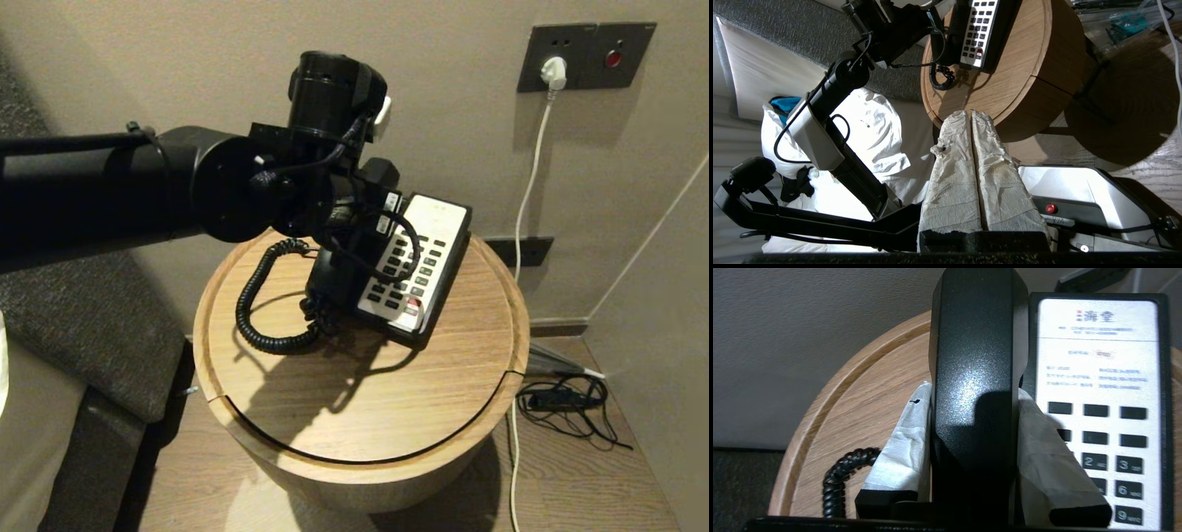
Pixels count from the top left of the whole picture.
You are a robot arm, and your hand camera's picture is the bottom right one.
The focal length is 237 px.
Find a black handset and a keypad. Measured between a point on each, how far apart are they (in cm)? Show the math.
Black handset: pixel (977, 341), depth ~ 9.1 cm
Keypad: pixel (1097, 378), depth ~ 15.0 cm
Offset in the image plane ~ 8.4 cm
Depth offset = 15.0 - 9.1 = 5.9 cm
Distance = sqrt(offset in the image plane**2 + depth offset**2) = sqrt(8.4**2 + 5.9**2) = 10.3 cm
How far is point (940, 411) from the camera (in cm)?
9.1
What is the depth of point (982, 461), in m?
0.09
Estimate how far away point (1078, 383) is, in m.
0.15
